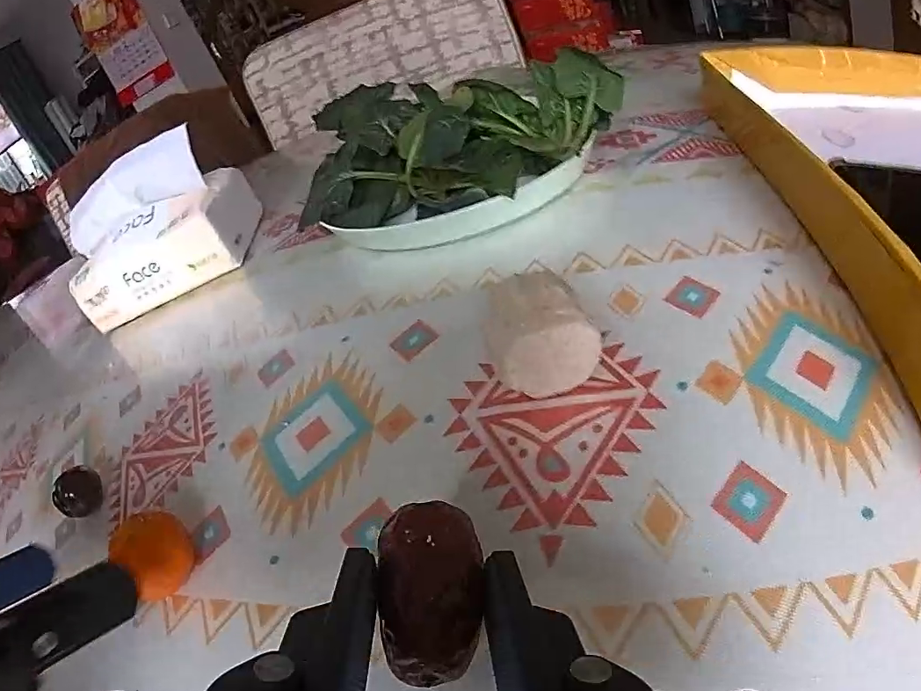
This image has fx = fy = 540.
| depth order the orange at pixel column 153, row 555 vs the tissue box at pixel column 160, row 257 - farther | The tissue box |
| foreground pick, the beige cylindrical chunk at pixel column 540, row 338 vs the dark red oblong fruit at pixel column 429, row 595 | The dark red oblong fruit |
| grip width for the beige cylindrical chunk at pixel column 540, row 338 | 34 mm |
